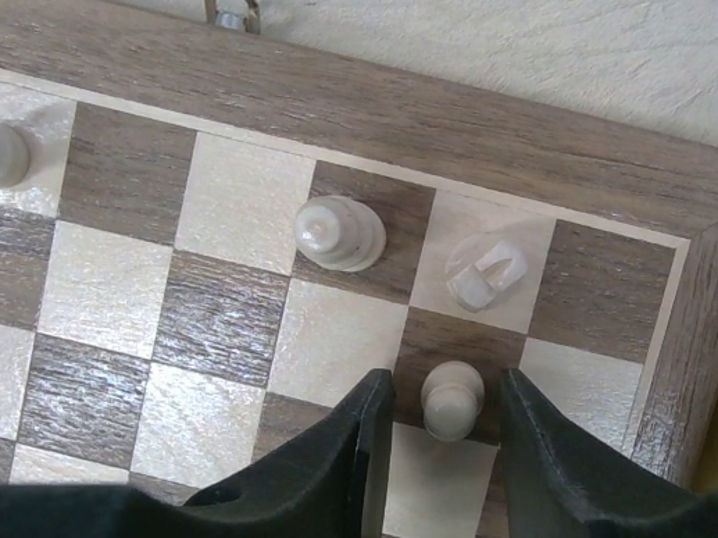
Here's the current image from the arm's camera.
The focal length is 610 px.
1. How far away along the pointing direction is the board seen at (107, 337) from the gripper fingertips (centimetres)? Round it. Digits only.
1
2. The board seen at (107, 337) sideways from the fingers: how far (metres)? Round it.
left by 0.09
